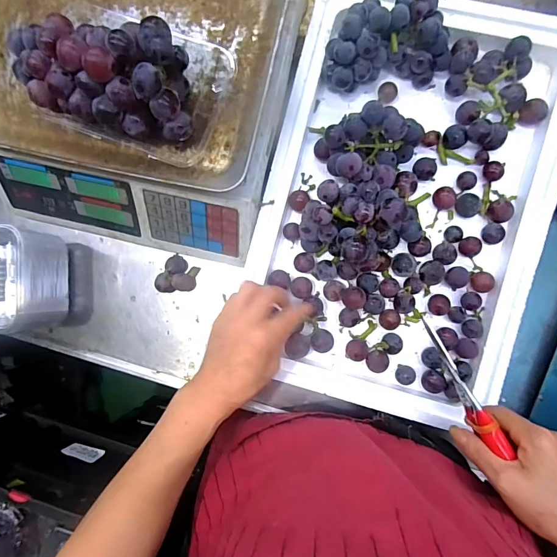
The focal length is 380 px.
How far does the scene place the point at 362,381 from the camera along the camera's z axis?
1.399ft

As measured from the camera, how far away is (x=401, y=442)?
0.359 m

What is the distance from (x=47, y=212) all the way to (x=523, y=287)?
569mm

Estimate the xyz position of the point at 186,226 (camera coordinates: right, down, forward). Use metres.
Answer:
(-0.106, -0.059, 0.438)

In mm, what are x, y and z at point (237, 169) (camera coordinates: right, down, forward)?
(-40, -104, 365)

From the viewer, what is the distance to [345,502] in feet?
0.837

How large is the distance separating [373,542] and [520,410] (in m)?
0.319

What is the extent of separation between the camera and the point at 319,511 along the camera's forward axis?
0.803 ft

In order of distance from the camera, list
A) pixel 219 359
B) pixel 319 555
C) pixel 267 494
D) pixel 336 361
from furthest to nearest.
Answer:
pixel 336 361
pixel 219 359
pixel 267 494
pixel 319 555

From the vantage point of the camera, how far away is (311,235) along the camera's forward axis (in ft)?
1.344

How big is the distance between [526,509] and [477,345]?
0.178m

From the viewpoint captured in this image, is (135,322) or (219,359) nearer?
(219,359)

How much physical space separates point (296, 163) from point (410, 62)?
6.36 inches

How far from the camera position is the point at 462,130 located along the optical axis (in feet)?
1.400

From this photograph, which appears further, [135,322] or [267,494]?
[135,322]

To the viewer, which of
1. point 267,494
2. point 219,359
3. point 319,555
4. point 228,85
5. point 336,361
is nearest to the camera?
point 319,555

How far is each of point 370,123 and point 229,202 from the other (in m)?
0.164

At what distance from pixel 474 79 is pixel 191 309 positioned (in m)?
0.414

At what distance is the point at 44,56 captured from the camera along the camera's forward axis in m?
0.320

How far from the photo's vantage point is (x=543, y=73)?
448 millimetres

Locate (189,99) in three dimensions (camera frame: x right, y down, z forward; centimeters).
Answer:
(-9.0, -17.9, 38.4)

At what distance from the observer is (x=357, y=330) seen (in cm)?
45.0

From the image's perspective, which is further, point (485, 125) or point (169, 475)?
point (485, 125)
